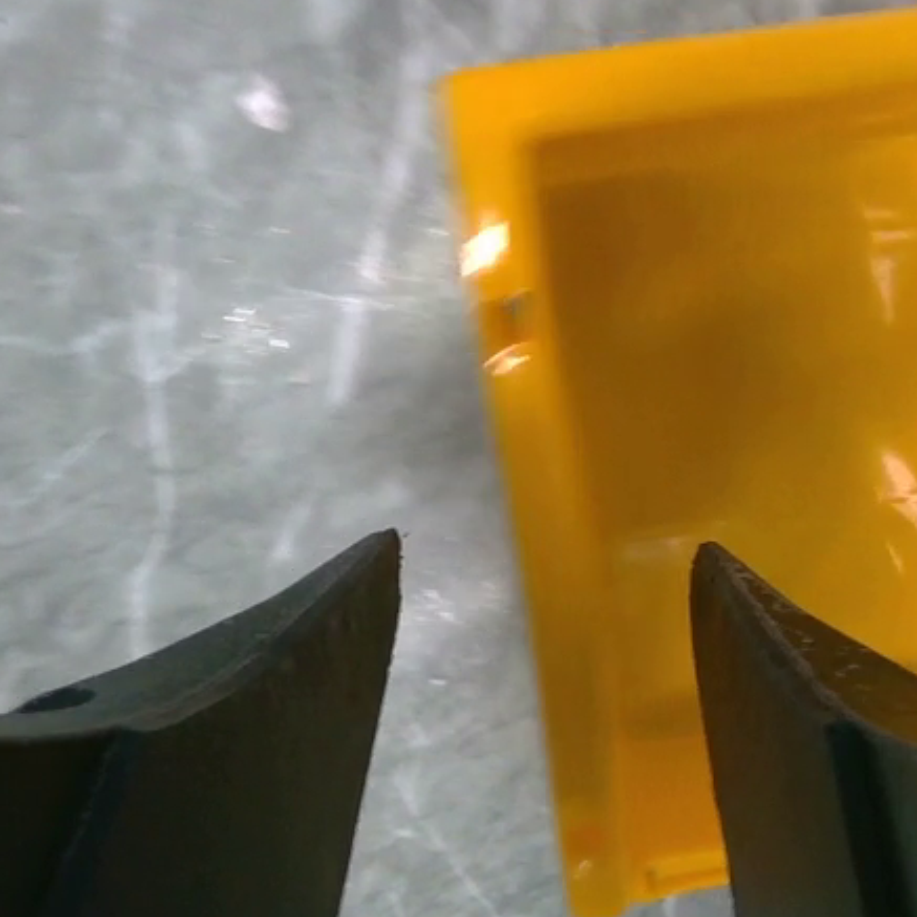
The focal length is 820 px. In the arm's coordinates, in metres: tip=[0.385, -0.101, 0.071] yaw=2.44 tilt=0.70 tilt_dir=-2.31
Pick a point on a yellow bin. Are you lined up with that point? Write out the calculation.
Yellow bin: pixel (865, 301)
Spot straight below the gripper: (543, 556)
Offset right in the picture ~ 0.072 m
Offset up in the picture ~ 0.046 m
Picture right, in the arm's axes = (cos(yaw), sin(yaw)) = (cos(2.44), sin(2.44)) = (-0.764, 0.645)
Picture up, in the arm's axes = (-sin(yaw), cos(yaw)) = (-0.645, -0.764)
Move = offset right * picture right + offset up * picture up = 0.072 * (-0.764, 0.645) + 0.046 * (-0.645, -0.764) = (-0.085, 0.011) m
Goal = tip + move = (0.385, -0.101) + (-0.085, 0.011) = (0.300, -0.090) m
Length of the move = sqrt((-0.085)**2 + 0.011**2) = 0.086 m
Lined up (within 0.02 m)? 0.086 >= 0.02, so no
